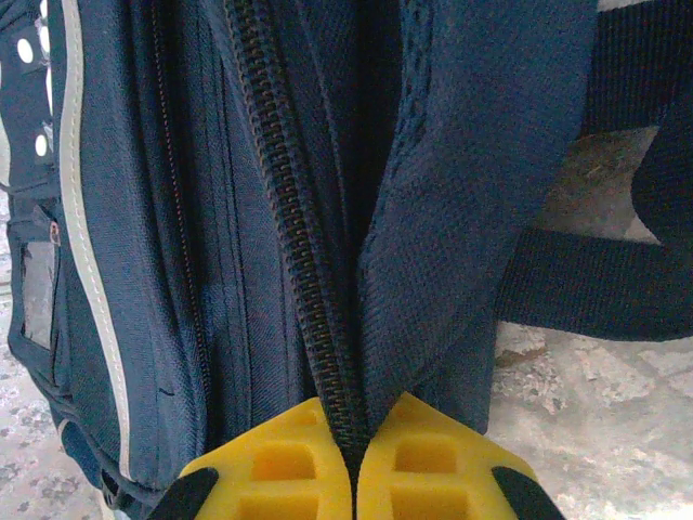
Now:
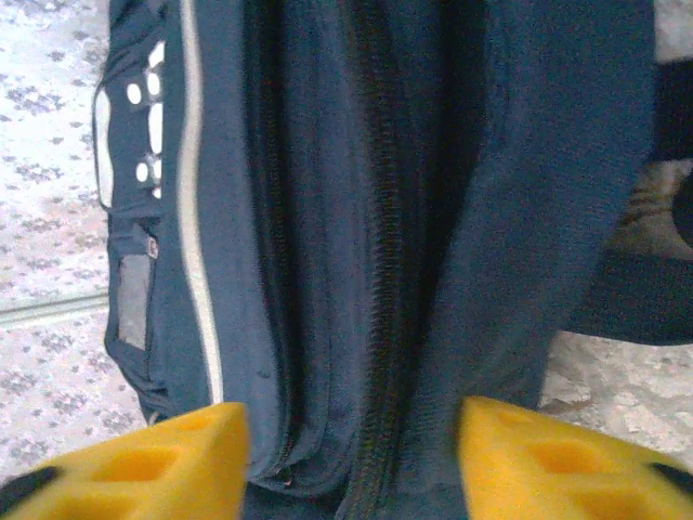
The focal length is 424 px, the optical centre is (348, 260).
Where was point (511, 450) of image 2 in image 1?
on the gripper
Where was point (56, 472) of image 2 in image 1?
on the gripper
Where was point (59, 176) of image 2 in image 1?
out of view
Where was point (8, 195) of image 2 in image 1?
out of view
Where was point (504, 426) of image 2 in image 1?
on the gripper
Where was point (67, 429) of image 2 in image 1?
out of view
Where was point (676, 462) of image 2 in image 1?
on the gripper
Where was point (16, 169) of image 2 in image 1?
out of view
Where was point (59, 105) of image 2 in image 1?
out of view
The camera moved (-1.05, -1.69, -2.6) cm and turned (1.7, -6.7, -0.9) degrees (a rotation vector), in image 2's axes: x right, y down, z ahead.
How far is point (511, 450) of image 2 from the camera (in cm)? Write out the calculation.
In image 1: it moves with the camera, so can't triangulate
Depth ≈ 6.8 cm
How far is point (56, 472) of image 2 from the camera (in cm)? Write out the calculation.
In image 1: it moves with the camera, so can't triangulate
Depth ≈ 6.3 cm
